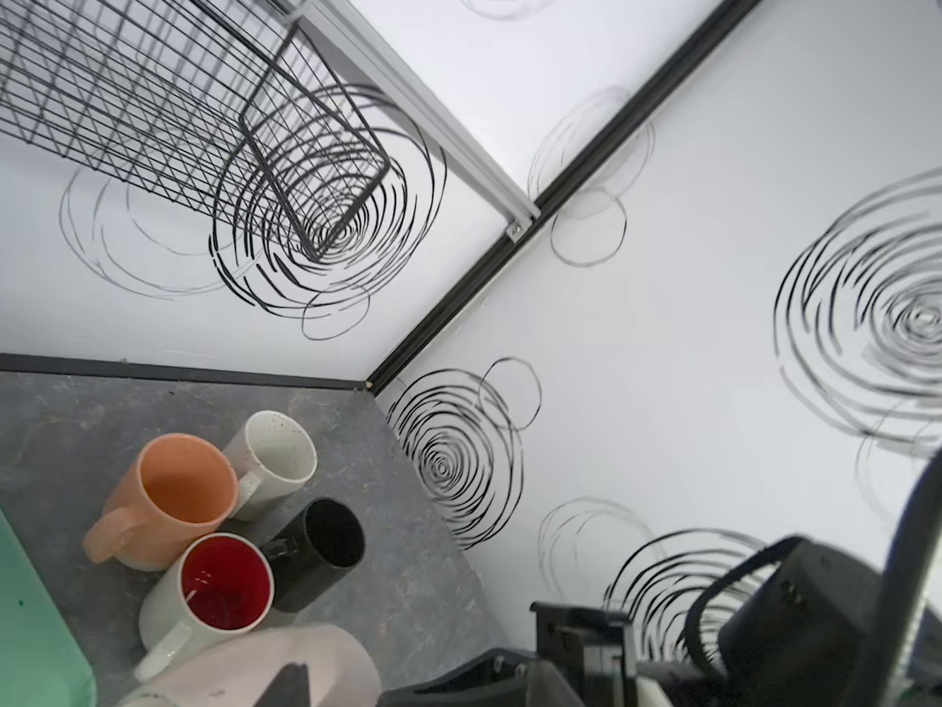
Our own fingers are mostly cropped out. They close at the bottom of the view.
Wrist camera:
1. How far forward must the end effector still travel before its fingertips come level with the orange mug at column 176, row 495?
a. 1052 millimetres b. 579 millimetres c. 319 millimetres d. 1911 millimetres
c.
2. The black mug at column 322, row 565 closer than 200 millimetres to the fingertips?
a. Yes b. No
b.
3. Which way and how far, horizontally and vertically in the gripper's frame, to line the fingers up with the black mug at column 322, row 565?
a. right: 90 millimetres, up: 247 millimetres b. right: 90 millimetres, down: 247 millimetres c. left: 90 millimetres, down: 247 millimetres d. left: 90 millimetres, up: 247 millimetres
c.
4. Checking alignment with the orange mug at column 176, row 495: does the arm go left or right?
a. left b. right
a.
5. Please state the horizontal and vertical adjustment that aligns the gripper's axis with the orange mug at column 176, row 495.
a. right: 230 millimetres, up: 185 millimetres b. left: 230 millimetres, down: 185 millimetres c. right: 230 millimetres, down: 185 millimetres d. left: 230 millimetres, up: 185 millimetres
b.
